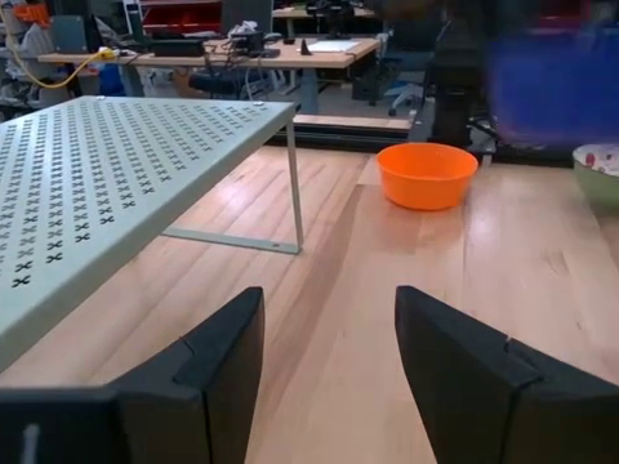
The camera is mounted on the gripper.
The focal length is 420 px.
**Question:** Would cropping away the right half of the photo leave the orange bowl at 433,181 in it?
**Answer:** no

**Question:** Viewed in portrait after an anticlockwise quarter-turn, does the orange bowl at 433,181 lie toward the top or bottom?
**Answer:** top

